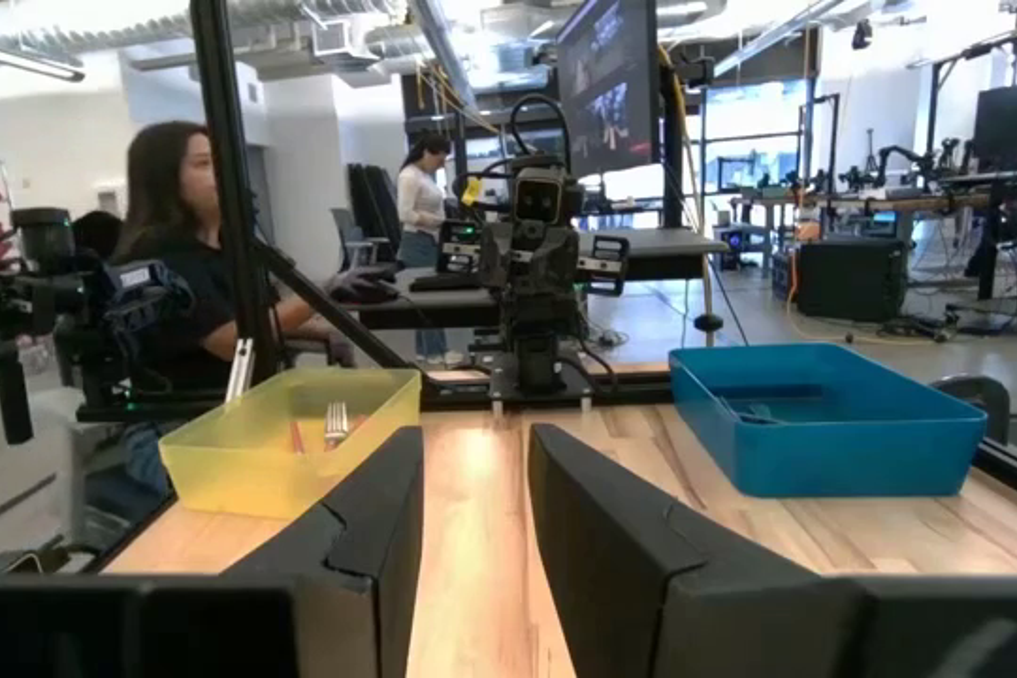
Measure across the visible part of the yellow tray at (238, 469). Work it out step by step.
Actual size ≈ 29.8 cm
Opposite edges: (182, 502), (418, 373)
Apparent size = √((418 - 182)² + (502 - 373)²) = 269 px
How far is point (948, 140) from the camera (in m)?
4.016
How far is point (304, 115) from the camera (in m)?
5.029
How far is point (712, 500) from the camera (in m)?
0.507
